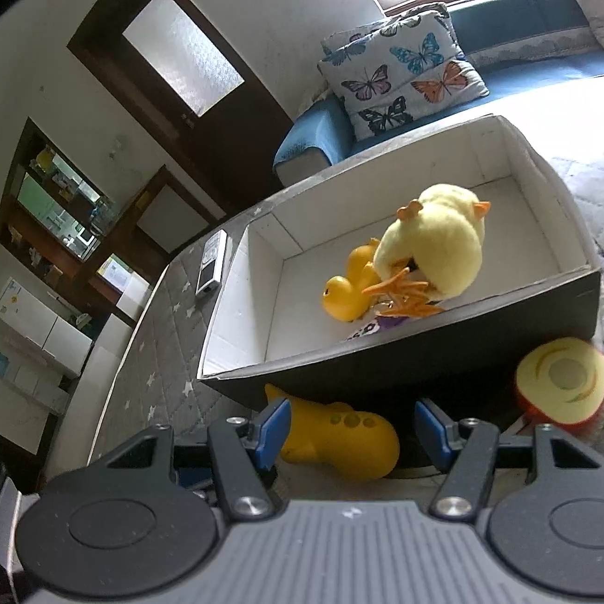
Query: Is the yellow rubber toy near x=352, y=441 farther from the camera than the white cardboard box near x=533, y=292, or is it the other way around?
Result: yellow rubber toy
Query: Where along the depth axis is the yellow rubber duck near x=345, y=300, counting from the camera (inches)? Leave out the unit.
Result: 10.5
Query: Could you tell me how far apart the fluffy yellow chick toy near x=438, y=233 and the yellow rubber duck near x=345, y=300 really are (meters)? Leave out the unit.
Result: 0.114
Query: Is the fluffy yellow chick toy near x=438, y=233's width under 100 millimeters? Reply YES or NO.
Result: YES
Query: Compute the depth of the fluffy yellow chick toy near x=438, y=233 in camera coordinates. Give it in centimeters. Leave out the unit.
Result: 16.9
